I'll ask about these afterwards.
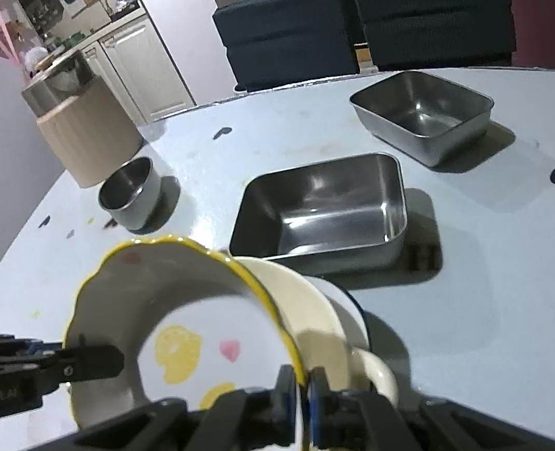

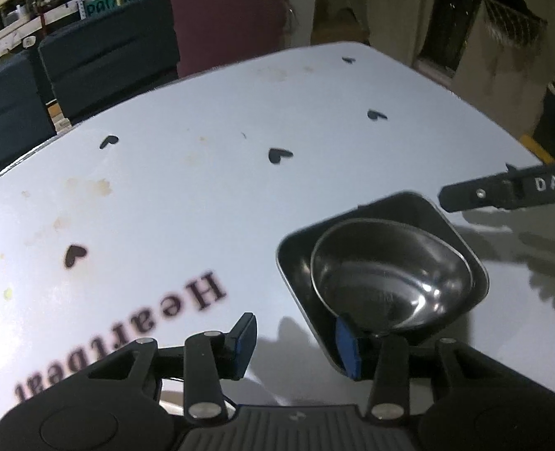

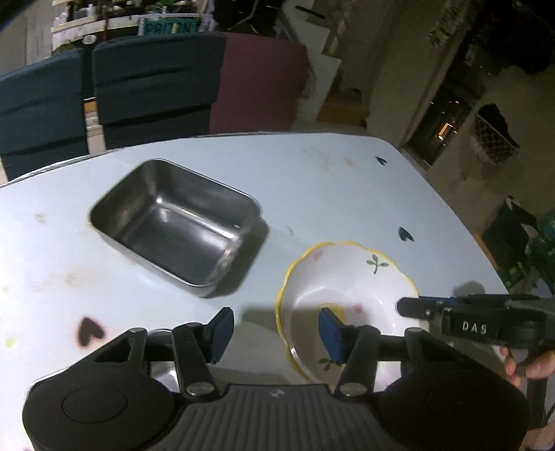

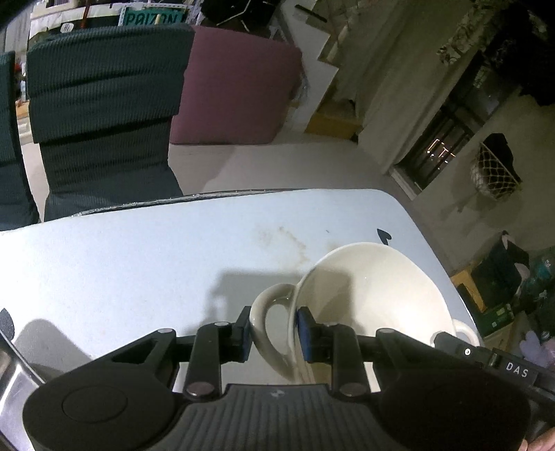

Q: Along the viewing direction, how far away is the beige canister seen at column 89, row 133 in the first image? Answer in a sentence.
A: It's roughly 0.557 m from the lens.
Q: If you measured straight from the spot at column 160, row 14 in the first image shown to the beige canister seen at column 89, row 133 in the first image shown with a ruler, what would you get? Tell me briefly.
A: Around 1.830 m.
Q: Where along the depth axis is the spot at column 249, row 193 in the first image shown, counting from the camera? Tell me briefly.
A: Looks like 0.346 m.
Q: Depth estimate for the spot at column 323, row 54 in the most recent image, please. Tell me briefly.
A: Roughly 1.432 m from the viewpoint.
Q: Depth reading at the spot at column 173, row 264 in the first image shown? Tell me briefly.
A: Around 0.185 m.
